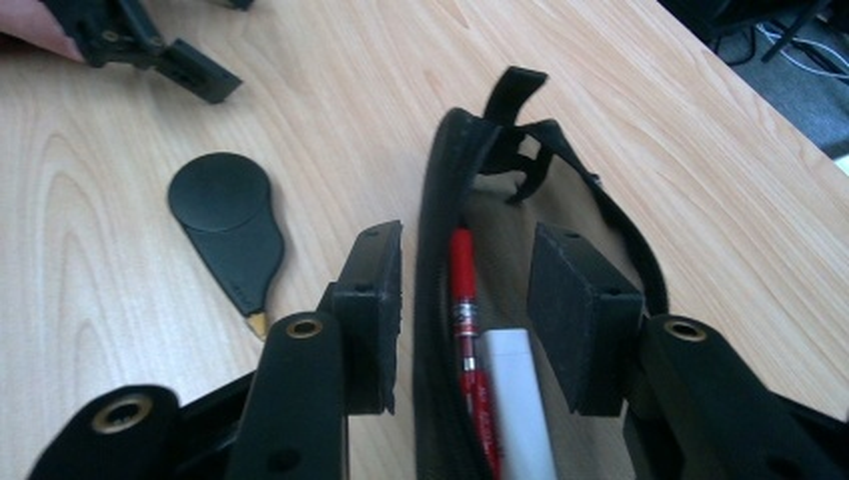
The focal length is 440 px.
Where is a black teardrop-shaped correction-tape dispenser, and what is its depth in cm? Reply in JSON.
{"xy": [219, 191], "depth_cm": 21.7}
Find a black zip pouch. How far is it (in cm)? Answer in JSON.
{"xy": [511, 183], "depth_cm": 25.9}
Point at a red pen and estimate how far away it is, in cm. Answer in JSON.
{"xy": [473, 375], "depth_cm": 18.3}
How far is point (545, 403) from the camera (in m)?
0.20
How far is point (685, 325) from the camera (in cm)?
7.0
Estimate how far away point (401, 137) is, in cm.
27.1
